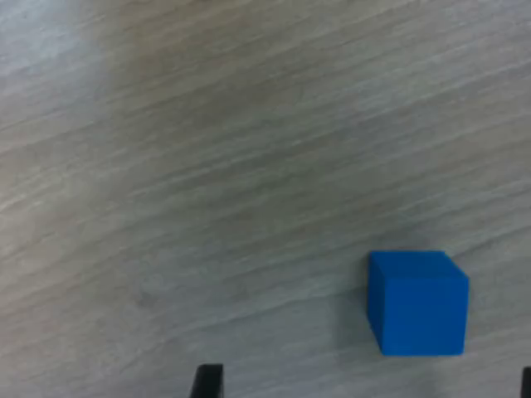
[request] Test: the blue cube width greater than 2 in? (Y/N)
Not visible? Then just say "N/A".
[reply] N
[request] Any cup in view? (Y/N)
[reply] N
